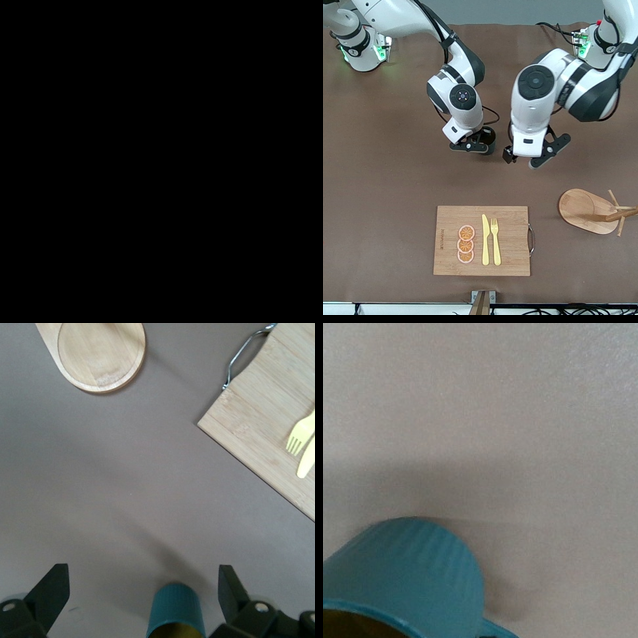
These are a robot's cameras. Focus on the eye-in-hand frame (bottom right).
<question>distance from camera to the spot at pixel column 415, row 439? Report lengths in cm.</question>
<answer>20.0cm</answer>
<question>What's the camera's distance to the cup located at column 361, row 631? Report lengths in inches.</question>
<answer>8.1in</answer>
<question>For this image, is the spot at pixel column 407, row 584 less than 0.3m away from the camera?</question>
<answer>Yes</answer>
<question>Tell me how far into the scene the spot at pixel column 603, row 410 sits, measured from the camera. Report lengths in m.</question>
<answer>0.192m</answer>
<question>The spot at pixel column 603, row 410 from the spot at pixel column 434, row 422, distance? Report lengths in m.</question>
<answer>0.078m</answer>
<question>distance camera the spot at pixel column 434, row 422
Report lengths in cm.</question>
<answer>19.8cm</answer>
